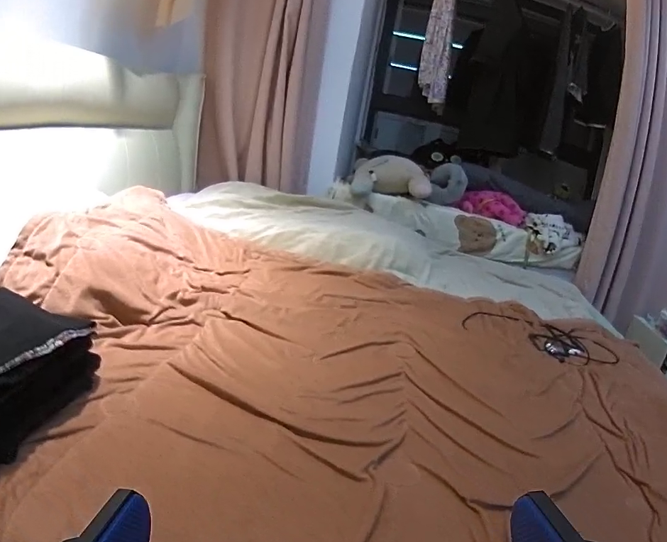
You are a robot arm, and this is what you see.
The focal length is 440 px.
how far is the surface at x=331, y=281 from the surface at x=88, y=398 in real life
A) 2.817 metres
B) 1.781 metres
C) 0.711 metres
D) 1.126 metres
Answer: C)
depth of the surface at x=88, y=398
A) 0.499 metres
B) 0.248 metres
C) 0.062 metres
D) 0.124 metres
Answer: A)
Who's closer to the camera, the surface at x=331, y=281 or the surface at x=510, y=169?
A) the surface at x=331, y=281
B) the surface at x=510, y=169
Answer: A)
For this image, is the surface at x=413, y=145 less than 1.1 metres away from the camera?
A) No
B) Yes
Answer: A)
Check the photo: how much farther is the surface at x=316, y=123 than the surface at x=328, y=377?
A) 1.179 metres
B) 0.460 metres
C) 0.736 metres
D) 1.888 metres
Answer: A)
Give me the range from the camera to the surface at x=545, y=411.
A) 0.679 metres
B) 0.376 metres
Answer: A)
